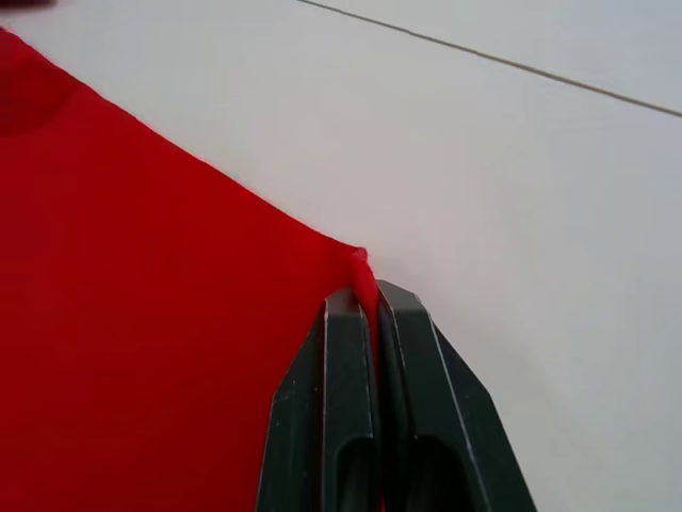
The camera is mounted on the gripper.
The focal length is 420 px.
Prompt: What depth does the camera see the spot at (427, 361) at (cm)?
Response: about 6.5 cm

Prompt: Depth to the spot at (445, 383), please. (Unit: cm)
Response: about 6.2 cm

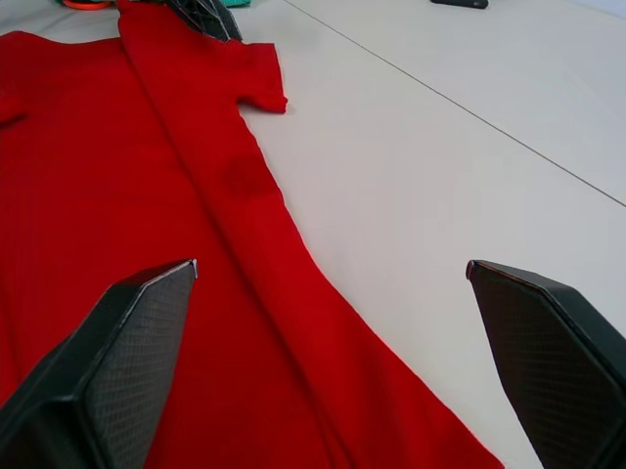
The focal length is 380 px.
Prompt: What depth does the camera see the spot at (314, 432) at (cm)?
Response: about 13.5 cm

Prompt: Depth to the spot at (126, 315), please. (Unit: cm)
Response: about 6.5 cm

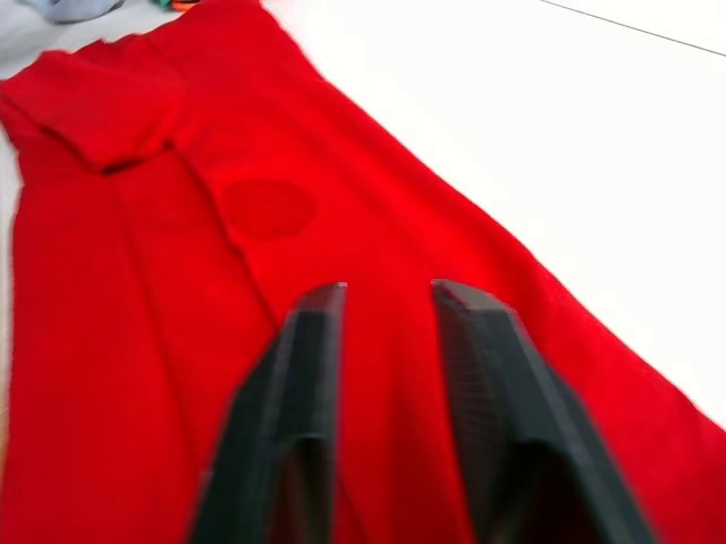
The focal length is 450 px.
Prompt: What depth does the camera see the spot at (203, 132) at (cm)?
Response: about 23.1 cm

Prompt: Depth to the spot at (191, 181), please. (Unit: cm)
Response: about 21.0 cm

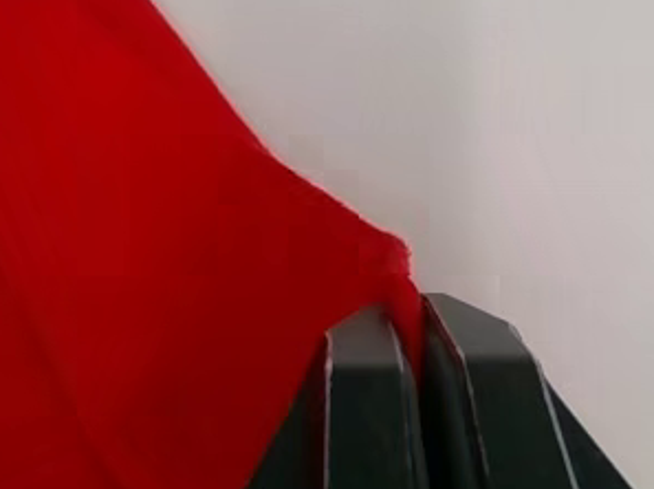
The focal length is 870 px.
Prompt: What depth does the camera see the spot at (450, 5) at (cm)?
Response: about 16.9 cm

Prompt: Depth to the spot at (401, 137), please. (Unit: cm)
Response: about 15.4 cm

